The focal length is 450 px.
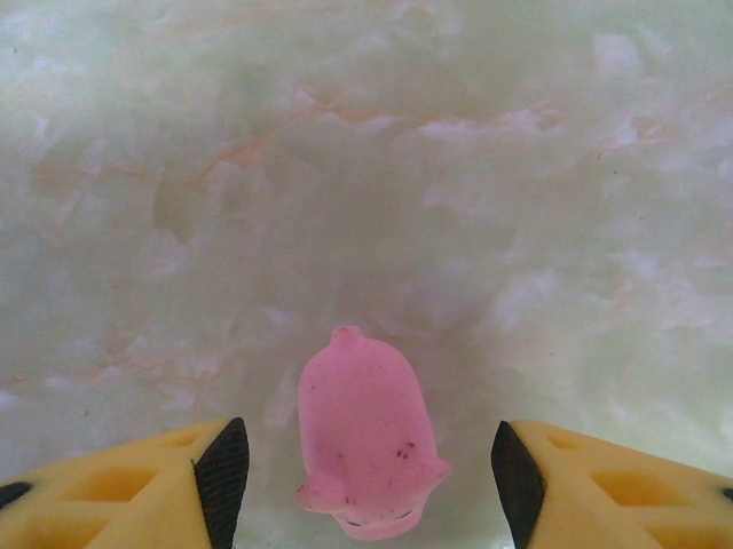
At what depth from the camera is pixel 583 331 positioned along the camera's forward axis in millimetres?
125

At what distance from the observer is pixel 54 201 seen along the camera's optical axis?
13.3 centimetres

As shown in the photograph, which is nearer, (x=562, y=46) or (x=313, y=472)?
(x=313, y=472)

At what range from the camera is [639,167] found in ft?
0.433

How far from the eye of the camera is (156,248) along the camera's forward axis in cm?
13.0

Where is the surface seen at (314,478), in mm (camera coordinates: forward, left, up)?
(97, 11, -44)

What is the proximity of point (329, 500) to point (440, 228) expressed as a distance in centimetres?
7.7

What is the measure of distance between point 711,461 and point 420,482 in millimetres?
84

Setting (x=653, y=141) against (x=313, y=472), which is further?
(x=653, y=141)

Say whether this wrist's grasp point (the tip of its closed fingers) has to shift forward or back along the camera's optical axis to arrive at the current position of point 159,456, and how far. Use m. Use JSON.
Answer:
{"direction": "back", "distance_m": 0.023}

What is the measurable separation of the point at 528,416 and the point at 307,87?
11.6cm

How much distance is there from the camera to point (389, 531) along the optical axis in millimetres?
101

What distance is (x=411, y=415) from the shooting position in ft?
0.329

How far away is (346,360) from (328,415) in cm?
1.3

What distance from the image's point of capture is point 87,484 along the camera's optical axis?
6.6cm

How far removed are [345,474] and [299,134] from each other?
9.5cm

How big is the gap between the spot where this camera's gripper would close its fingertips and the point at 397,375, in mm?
11

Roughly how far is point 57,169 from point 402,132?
10.5cm

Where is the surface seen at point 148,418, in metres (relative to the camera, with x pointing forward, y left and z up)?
(0.123, 0.060, -0.040)

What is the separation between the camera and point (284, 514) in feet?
0.388

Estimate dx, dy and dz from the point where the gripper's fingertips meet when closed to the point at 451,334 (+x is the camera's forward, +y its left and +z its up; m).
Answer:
(0.030, -0.023, 0.013)

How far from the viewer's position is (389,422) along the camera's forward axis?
0.321ft

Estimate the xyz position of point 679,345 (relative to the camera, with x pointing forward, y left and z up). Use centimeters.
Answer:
(12.3, -8.7, -2.0)

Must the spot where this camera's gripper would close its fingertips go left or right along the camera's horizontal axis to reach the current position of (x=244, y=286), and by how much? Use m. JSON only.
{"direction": "left", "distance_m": 0.036}

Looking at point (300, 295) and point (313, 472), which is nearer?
point (313, 472)
